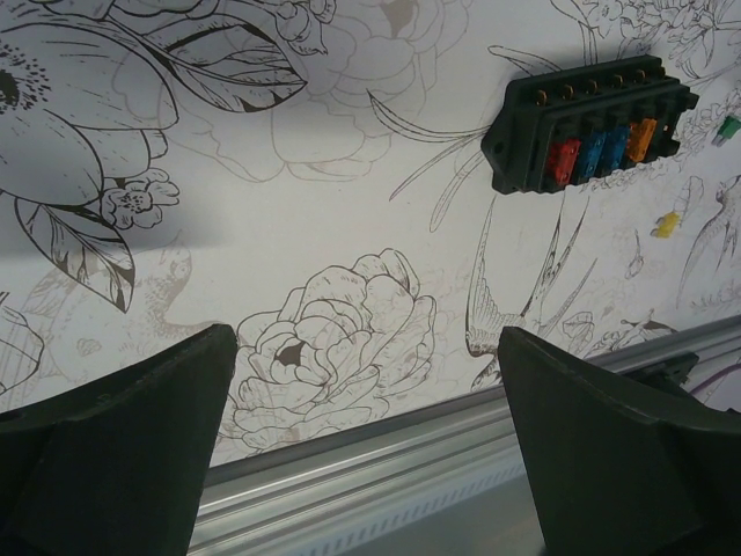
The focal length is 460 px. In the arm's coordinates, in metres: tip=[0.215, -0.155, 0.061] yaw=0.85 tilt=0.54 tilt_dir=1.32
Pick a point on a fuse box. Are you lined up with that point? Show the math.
Fuse box: pixel (570, 126)
Where the gripper would land: (291, 250)
Error right in the image ≈ 0.112 m
Error up in the image ≈ 0.044 m
Image right, in the arm's axes = (cos(yaw), sin(yaw)) = (cos(0.85), sin(0.85)) = (0.660, 0.751)
Image up, in the arm's axes = (-sin(yaw), cos(yaw)) = (-0.751, 0.660)
Move = error right × image right + error up × image up = 0.112 × (0.660, 0.751) + 0.044 × (-0.751, 0.660) = (0.041, 0.113) m
Goal = tip + move = (0.215, -0.155) + (0.041, 0.113) = (0.256, -0.042) m
Length of the move = √(0.041² + 0.113²) = 0.120 m
Lined up (within 0.02 m)? 0.120 ≥ 0.02, so no
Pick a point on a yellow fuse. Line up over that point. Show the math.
Yellow fuse: pixel (642, 132)
Where the gripper would land: (291, 250)
Error right in the image ≈ 0.157 m
Error up in the image ≈ 0.035 m
Image right, in the arm's axes = (cos(yaw), sin(yaw)) = (cos(0.85), sin(0.85)) = (0.660, 0.751)
Image up, in the arm's axes = (-sin(yaw), cos(yaw)) = (-0.751, 0.660)
Move = error right × image right + error up × image up = 0.157 × (0.660, 0.751) + 0.035 × (-0.751, 0.660) = (0.077, 0.141) m
Goal = tip + move = (0.215, -0.155) + (0.077, 0.141) = (0.292, -0.014) m
Length of the move = √(0.077² + 0.141²) = 0.161 m
Lined up before the move (within 0.02 m)? 0.161 ≥ 0.02, so no
